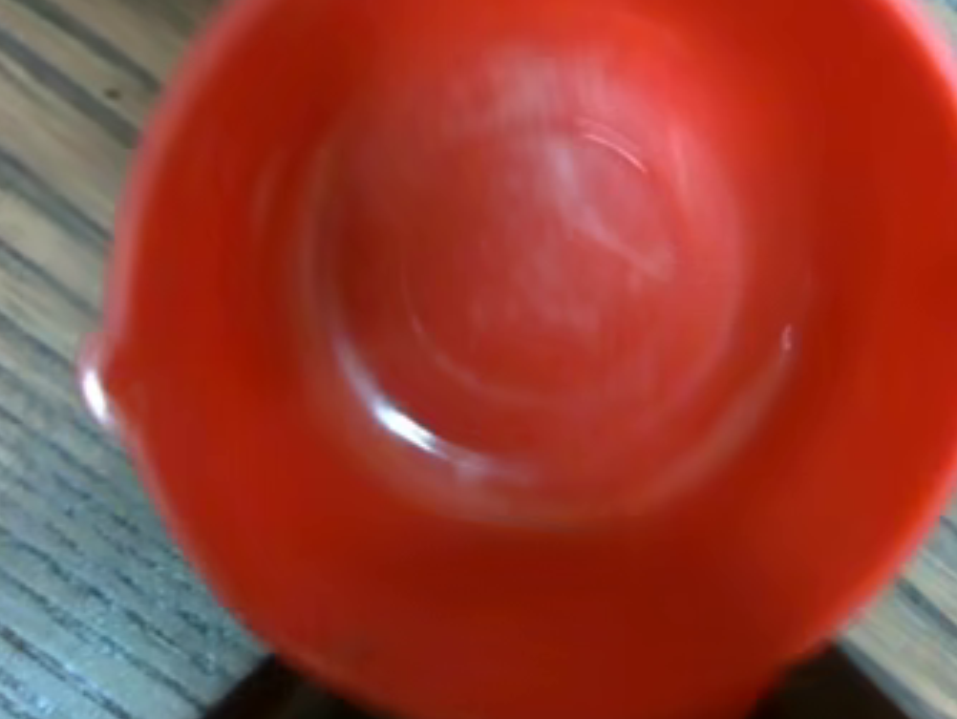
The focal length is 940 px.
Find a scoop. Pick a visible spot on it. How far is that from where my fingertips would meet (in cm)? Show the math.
Where the fingertips would meet: at (568, 629), depth ≈ 9.5 cm
Scoop: at (577, 282), depth ≈ 9.2 cm
Forward = object depth − fingertip depth = 9.2 − 9.5 = -0.3 cm
Right of the fingertips ≈ 0.1 cm
Down from the fingertips ≈ -3.5 cm
Distance = √(forward² + right² + down²) = √((-0.3)² + 0.1² + (-3.5)²) = 3.5 cm
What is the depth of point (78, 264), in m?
0.092
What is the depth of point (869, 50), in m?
0.084
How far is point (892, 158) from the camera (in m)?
0.085
